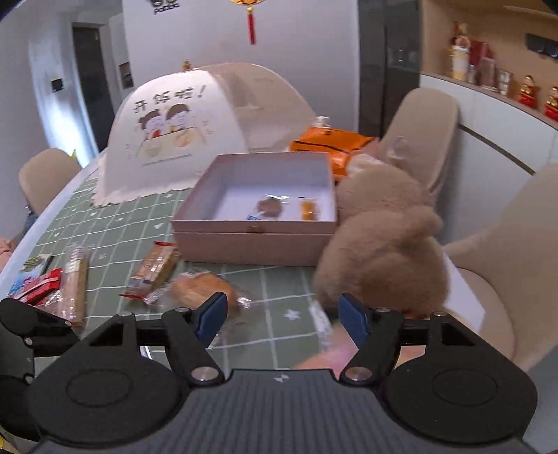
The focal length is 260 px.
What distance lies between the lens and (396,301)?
0.172m

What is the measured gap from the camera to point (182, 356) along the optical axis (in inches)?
2.43

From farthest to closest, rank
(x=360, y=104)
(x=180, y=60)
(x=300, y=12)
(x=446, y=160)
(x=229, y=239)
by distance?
(x=360, y=104), (x=180, y=60), (x=300, y=12), (x=446, y=160), (x=229, y=239)

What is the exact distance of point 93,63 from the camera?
2378mm

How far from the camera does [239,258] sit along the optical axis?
0.317 metres

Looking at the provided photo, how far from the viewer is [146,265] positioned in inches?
11.90

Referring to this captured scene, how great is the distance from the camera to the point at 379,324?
81 millimetres

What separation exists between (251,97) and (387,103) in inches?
52.24

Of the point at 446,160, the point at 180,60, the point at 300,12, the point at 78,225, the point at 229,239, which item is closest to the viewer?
the point at 229,239

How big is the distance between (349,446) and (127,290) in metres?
0.319

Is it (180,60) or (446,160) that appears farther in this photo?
(180,60)

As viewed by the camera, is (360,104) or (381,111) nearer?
(381,111)

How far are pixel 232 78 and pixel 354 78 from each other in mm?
1709

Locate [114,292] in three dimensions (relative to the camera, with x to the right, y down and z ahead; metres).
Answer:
(-0.226, 0.078, 0.294)

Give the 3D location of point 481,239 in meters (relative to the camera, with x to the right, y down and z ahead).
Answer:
(0.617, 0.013, 0.631)

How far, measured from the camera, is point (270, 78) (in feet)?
2.121

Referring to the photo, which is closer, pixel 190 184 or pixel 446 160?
pixel 190 184

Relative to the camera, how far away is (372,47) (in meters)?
1.415

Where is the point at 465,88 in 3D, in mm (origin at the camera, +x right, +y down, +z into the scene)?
(776, -620, 762)

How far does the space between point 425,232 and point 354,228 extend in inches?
2.53

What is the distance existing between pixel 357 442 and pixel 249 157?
436 mm

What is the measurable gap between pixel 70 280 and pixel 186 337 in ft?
1.107

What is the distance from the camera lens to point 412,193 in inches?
10.33
